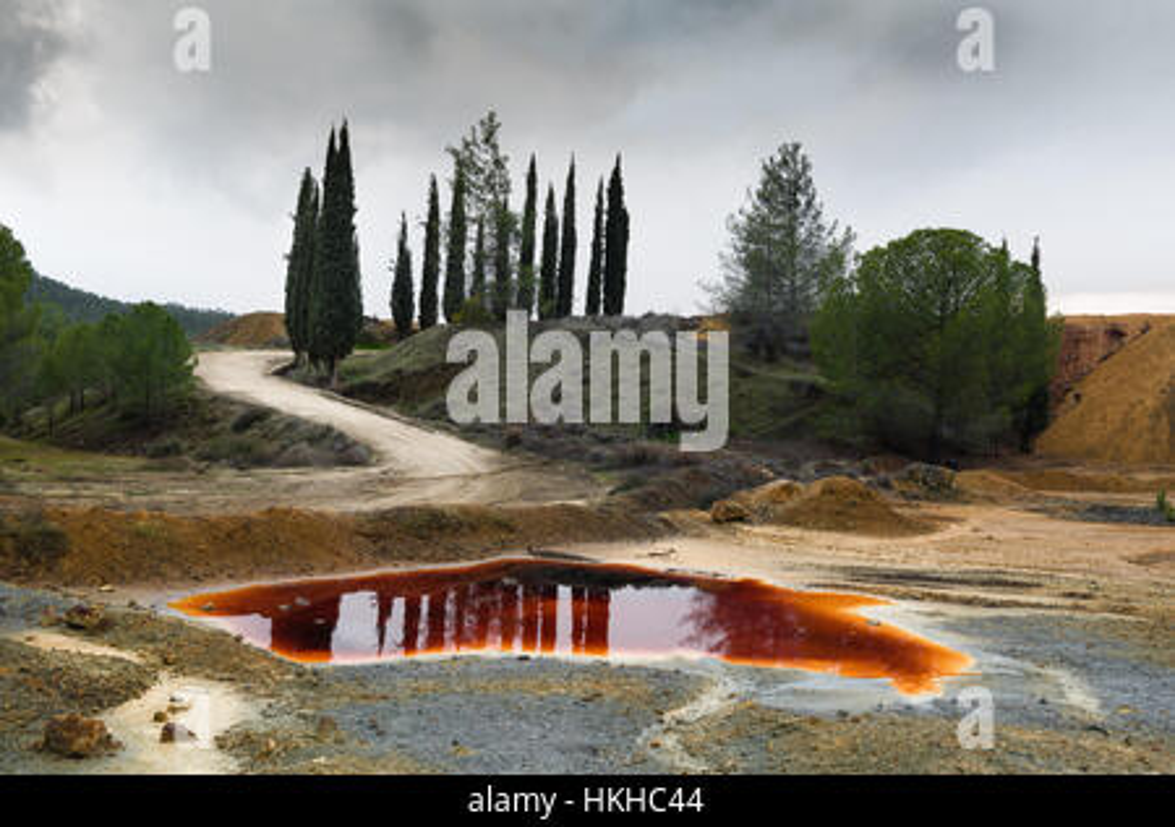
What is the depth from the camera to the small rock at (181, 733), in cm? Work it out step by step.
Opposite edges: (159, 734), (197, 734)
Real size parallel to the image plane ~ 30.8 cm
Size in pixels = 197 - 159 = 38 px
Focal length ~ 860 px
Distance from the camera = focal length * real size / size in pixels = 860 * 30.8 / 38 = 697.1 cm
